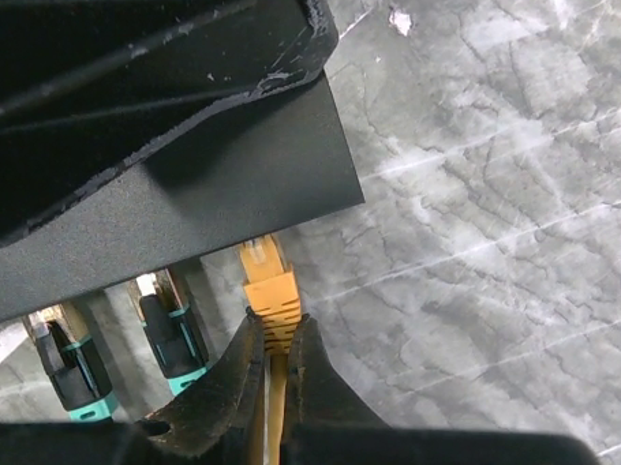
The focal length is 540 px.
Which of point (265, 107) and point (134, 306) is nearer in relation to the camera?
point (265, 107)

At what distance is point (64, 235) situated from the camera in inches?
4.88

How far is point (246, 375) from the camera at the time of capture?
3.83 inches

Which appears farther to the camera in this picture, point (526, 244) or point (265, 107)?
point (526, 244)

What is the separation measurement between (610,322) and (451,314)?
4.7 cm

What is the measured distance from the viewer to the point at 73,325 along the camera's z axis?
140 mm

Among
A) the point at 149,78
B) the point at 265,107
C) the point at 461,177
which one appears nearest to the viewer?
the point at 149,78

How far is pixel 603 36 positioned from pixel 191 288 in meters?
0.13

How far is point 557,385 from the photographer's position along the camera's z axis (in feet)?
0.52

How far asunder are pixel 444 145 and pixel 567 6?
48mm

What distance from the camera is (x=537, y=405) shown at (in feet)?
0.52

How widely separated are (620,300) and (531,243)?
32mm

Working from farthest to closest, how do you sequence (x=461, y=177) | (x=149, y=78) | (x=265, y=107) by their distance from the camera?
(x=461, y=177) > (x=265, y=107) > (x=149, y=78)

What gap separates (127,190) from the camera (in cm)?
12.3

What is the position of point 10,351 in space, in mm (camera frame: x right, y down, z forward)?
(-88, 35, 152)

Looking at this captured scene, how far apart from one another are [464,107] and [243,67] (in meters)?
0.08

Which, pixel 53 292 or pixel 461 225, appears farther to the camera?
pixel 461 225

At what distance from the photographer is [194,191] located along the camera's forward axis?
124 mm

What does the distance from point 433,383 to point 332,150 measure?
0.256ft

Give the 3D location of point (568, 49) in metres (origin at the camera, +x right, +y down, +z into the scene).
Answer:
(0.069, -0.049, 0.146)

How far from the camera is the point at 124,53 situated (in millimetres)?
65

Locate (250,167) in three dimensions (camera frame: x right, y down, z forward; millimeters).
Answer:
(-14, -15, 123)

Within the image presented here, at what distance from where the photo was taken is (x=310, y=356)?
10.8cm
